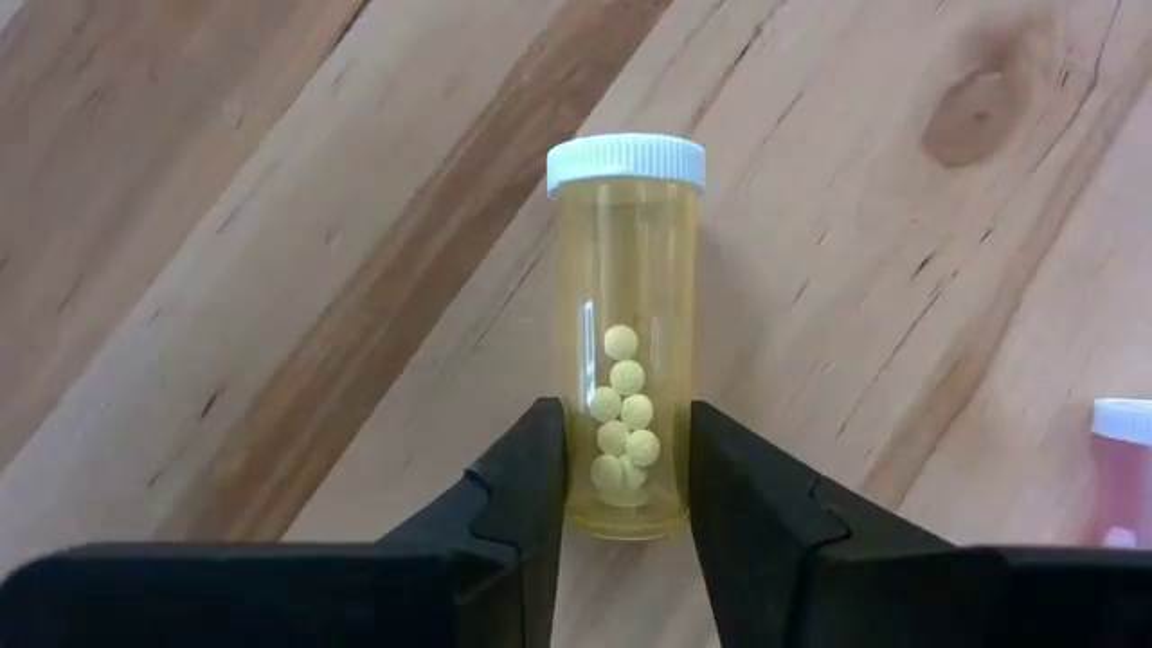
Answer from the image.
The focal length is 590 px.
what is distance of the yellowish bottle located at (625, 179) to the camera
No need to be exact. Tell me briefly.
4 in from the camera.
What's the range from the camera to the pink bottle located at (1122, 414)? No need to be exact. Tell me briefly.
5 in, roughly.
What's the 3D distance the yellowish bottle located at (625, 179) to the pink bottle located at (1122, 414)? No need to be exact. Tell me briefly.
Roughly 4 in in a straight line.
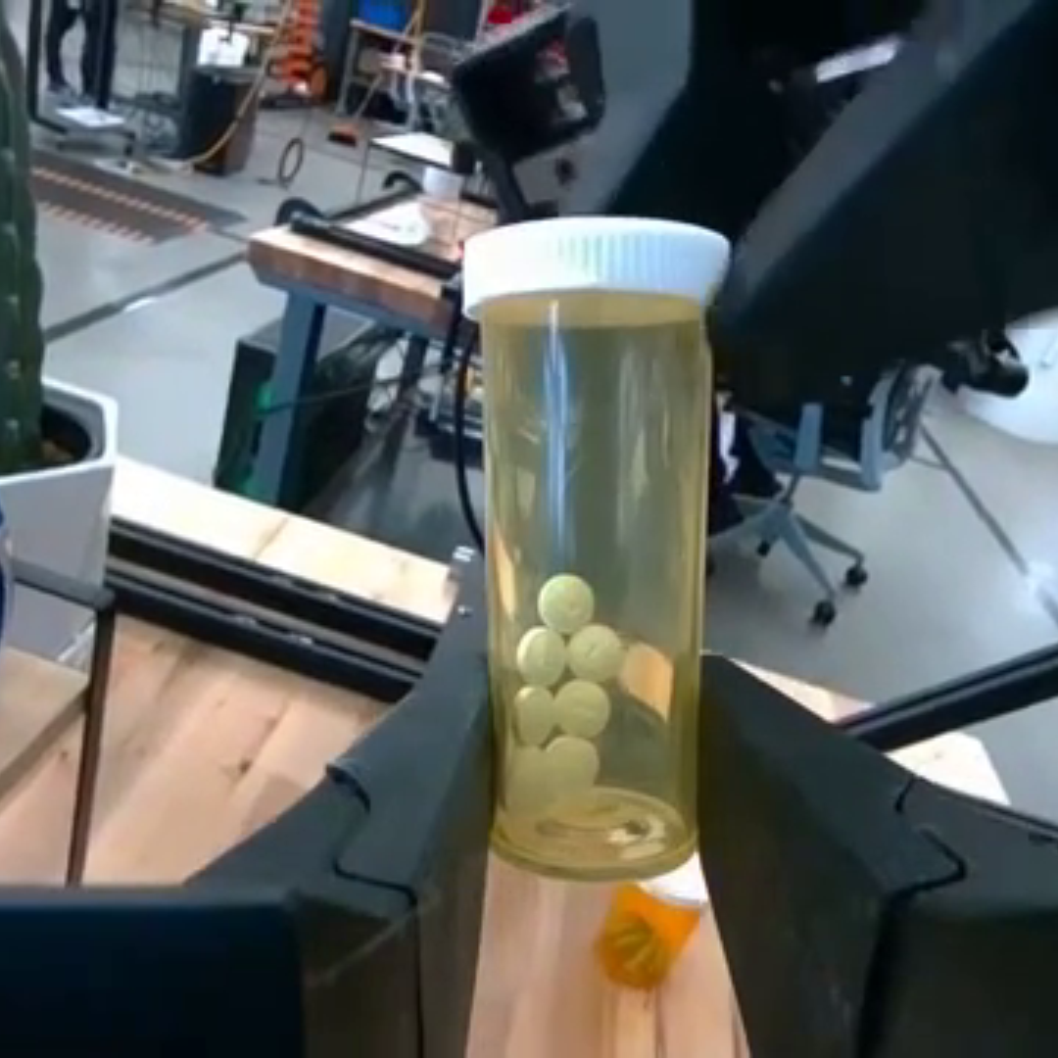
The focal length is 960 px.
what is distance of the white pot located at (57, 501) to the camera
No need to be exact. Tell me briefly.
17 in from the camera.
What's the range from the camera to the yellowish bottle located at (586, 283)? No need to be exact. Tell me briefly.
4 in, roughly.
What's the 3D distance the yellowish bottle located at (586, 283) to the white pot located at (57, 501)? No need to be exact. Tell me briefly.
Roughly 16 in in a straight line.
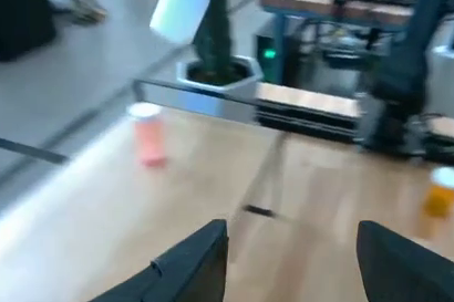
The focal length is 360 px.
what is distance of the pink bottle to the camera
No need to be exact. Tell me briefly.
14 in from the camera.
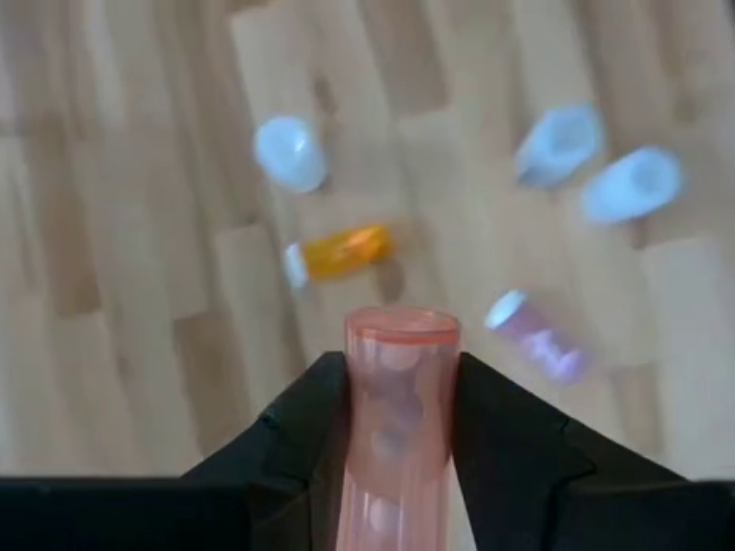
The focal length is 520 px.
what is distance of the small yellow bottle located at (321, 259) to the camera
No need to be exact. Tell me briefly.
13 in from the camera.
